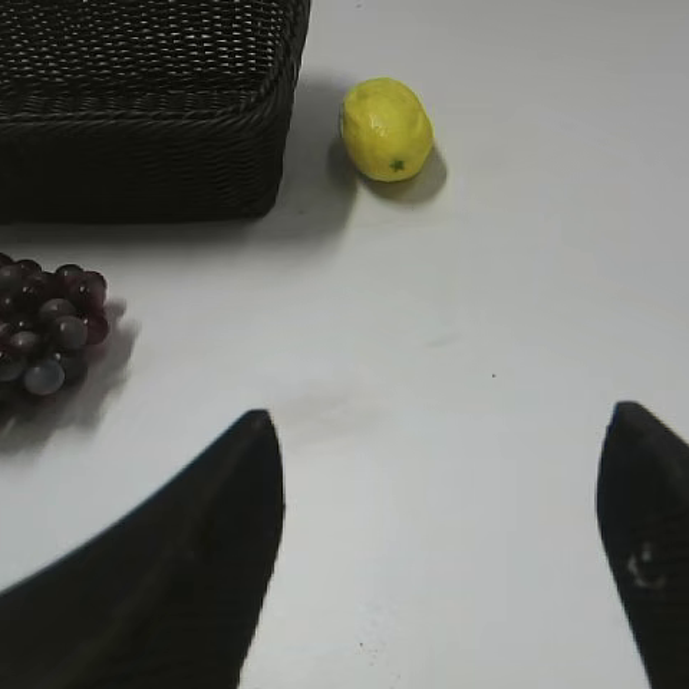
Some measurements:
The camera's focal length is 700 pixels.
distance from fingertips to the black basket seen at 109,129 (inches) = 15.3
